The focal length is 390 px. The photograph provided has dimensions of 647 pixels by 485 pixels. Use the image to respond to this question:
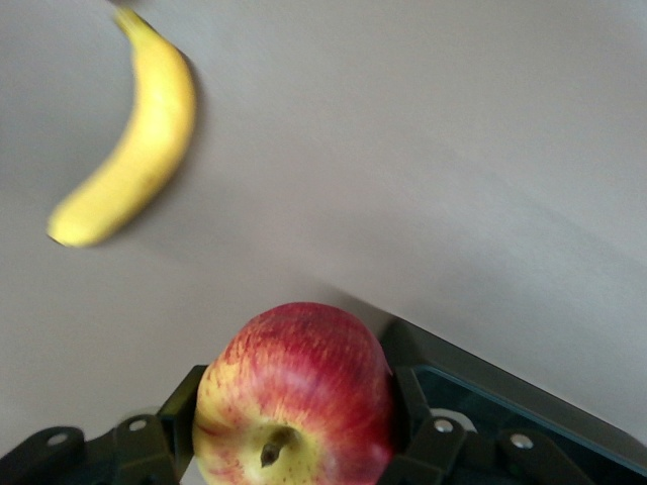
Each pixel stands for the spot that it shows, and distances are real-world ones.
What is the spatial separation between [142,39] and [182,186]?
113 mm

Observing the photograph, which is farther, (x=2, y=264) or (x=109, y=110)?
(x=2, y=264)

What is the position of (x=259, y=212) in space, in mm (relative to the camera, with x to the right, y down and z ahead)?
(-59, -30, 342)

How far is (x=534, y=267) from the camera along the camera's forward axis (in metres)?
0.36

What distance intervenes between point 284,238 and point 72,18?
24.0 centimetres

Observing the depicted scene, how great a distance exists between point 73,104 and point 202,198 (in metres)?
0.13

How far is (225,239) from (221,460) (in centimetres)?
24.3

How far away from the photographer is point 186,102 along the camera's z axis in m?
0.29

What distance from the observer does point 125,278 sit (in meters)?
0.35

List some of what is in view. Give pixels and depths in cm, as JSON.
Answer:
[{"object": "apple", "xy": [293, 388], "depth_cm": 11.8}]

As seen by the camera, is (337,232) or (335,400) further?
(337,232)

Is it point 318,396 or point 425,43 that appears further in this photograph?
point 425,43

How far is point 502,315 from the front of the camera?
1.207ft

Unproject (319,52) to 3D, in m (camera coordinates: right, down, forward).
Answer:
(-0.005, -0.156, 0.312)

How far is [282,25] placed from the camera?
1.008 ft

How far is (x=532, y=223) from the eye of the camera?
348 millimetres

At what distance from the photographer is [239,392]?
0.392ft

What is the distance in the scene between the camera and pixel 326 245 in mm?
349
